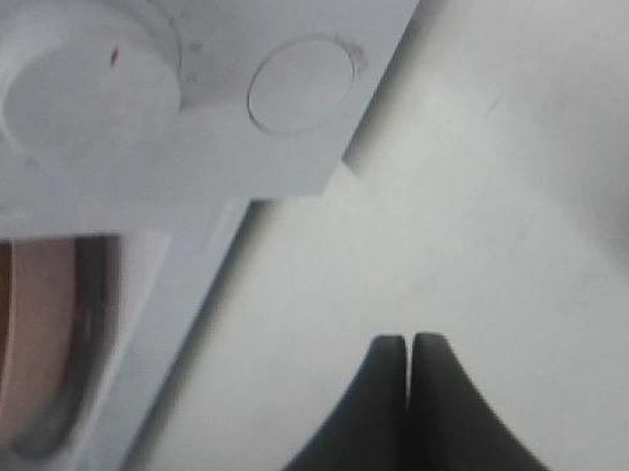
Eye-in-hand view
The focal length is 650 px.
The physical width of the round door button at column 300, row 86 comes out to 3.4 cm.
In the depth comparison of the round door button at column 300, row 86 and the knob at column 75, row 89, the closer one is the knob.
